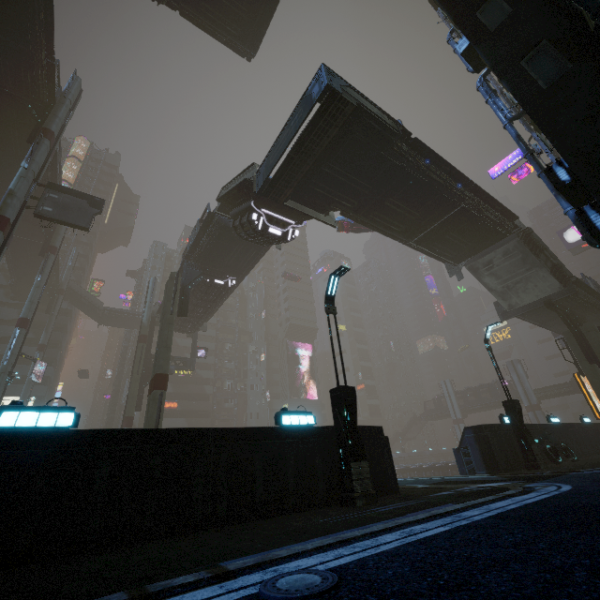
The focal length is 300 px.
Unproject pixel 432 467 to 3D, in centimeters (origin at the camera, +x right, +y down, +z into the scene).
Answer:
(1796, 2266, 4062)

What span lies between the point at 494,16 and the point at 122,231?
8066 cm

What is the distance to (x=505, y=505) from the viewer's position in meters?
5.72

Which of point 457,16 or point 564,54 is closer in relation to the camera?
point 564,54

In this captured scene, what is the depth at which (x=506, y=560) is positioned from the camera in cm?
295

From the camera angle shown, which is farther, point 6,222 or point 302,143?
point 6,222

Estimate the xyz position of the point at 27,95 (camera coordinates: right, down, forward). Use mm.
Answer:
(-21887, -16462, 24109)

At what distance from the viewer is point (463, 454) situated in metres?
14.3

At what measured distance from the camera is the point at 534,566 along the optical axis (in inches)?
107

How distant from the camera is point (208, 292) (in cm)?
2766

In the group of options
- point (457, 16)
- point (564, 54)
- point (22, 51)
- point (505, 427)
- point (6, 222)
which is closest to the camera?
point (564, 54)

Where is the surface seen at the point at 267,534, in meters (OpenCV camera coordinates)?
(-0.56, 4.10, 5.24)

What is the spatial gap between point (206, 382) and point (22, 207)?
45005 mm

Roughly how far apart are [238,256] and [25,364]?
1825 inches

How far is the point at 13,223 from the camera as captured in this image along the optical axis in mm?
19516

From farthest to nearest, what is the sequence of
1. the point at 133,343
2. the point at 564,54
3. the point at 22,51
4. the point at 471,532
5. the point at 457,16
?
1. the point at 133,343
2. the point at 22,51
3. the point at 457,16
4. the point at 564,54
5. the point at 471,532

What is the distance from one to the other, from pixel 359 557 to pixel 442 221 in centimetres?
1985

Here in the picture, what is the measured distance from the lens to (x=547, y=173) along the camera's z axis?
6.69 m

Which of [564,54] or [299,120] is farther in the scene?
[299,120]

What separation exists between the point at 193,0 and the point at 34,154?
50.1ft

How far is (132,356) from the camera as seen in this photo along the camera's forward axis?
2169 inches

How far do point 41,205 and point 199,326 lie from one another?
57.7ft

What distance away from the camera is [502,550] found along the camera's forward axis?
127 inches
